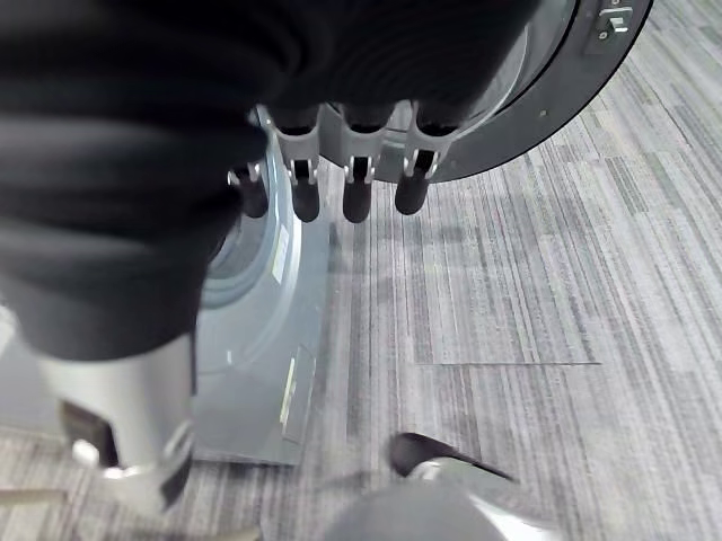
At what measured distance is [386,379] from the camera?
1.904 ft

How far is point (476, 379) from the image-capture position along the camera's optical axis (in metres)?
0.557

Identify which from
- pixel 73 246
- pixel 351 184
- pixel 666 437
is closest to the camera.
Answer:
pixel 73 246

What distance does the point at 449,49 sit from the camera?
0.234ft

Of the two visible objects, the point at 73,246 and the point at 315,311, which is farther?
the point at 315,311

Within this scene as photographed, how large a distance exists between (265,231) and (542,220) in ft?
1.796

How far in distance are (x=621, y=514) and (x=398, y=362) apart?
341mm

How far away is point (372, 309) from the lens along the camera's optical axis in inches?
25.66

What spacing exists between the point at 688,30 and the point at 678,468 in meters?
1.149

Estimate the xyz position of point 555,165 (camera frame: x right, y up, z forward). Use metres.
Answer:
(0.434, 0.270, 0.760)

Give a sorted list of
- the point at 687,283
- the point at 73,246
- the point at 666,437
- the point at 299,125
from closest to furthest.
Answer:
1. the point at 73,246
2. the point at 299,125
3. the point at 666,437
4. the point at 687,283

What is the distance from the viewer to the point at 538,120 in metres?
0.388

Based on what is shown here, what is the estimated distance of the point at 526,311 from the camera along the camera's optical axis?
59.9 cm

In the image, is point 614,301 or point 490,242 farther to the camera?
point 490,242

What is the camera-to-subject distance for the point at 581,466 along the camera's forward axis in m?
0.476

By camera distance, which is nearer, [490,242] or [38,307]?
[38,307]

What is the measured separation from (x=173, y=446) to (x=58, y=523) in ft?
2.296

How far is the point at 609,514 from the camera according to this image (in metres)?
0.444

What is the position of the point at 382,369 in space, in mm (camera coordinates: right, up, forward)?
(50, -132, 591)

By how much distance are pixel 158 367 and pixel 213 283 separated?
28.9cm

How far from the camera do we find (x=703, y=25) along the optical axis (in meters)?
0.928

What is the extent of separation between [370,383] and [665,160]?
75.1cm

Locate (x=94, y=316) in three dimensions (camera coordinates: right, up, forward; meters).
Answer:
(-0.046, -0.005, 0.063)
